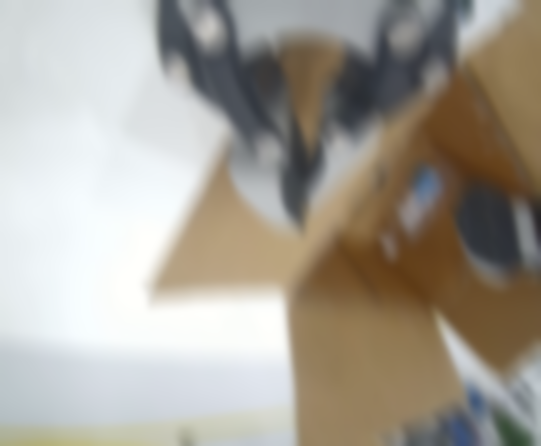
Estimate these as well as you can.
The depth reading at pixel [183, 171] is 12.2 in.
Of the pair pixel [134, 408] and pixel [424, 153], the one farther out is pixel [134, 408].
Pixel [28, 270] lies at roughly 12.5 in from the camera.
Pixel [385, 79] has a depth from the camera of 2.4 in.
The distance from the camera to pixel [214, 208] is 5.5 in.
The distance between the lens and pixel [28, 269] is 12.5 in.
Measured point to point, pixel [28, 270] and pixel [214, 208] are 12.5 in apart.
